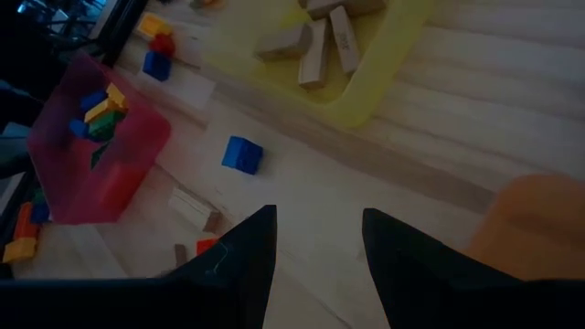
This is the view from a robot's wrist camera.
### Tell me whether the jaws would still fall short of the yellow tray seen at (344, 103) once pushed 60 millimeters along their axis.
yes

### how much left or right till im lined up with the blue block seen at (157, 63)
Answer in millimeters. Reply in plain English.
Around 215 millimeters left.

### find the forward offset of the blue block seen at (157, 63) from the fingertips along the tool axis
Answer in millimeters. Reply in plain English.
368 millimeters from the fingertips.

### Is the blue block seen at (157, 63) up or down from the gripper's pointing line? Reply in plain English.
You'd move up.

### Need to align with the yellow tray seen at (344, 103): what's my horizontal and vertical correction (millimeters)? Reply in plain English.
You'd go 26 millimeters right and 21 millimeters up.

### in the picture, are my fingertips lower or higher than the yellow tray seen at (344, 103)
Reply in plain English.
The fingertips are lower in the picture.

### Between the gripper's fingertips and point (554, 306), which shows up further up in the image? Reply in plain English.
The gripper's fingertips are further up in the image.

